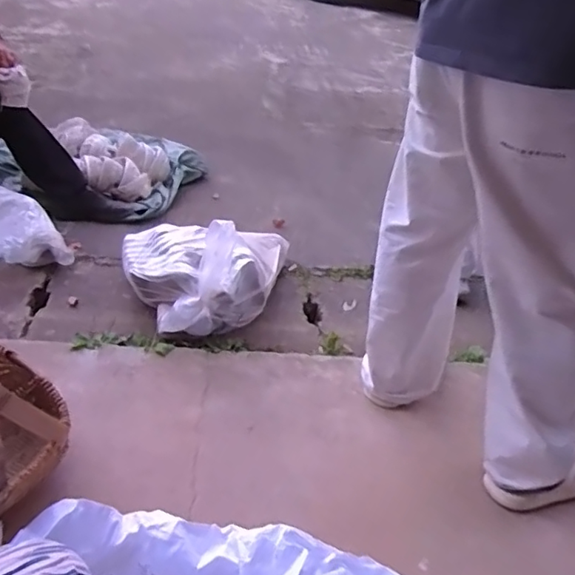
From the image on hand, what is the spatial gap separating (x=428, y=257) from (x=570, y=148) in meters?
0.362

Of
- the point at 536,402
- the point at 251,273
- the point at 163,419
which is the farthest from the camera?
the point at 251,273

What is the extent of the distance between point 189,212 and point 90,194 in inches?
15.34

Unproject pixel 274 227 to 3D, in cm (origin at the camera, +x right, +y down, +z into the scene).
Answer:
(-6.2, -23.9, 217.8)

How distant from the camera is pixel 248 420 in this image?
1265 mm

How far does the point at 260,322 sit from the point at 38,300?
674mm

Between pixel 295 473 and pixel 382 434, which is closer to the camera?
pixel 295 473

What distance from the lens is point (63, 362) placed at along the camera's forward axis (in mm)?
1296

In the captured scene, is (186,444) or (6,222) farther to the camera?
(6,222)

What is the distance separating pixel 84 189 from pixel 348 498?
55.29 inches

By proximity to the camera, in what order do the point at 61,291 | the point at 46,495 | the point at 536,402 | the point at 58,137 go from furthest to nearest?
the point at 58,137 > the point at 61,291 > the point at 536,402 > the point at 46,495

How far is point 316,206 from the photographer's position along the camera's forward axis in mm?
2515

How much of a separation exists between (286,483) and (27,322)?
87.5 centimetres

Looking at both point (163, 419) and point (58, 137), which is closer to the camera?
point (163, 419)

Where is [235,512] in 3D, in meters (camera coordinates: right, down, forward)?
(-0.105, 0.433, 1.065)

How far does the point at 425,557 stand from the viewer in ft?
3.552

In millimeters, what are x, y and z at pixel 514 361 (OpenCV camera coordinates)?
(410, 135, 1090)

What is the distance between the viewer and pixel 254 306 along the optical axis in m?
1.569

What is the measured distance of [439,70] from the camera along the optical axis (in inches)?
36.85

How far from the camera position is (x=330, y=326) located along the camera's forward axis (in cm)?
170.8

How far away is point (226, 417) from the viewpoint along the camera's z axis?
126.7 centimetres

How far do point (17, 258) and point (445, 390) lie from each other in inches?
50.27

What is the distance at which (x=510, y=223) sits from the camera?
97.7 centimetres
